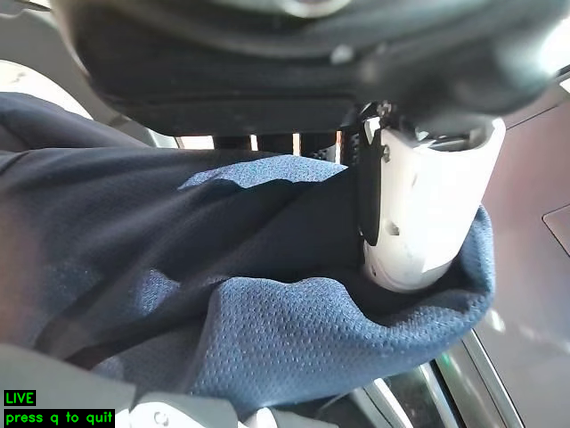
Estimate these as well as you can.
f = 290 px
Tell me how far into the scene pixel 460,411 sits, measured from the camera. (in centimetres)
21.6 cm
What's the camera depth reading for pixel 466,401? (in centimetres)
21.7 cm
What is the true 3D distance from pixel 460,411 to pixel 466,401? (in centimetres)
0.8 cm
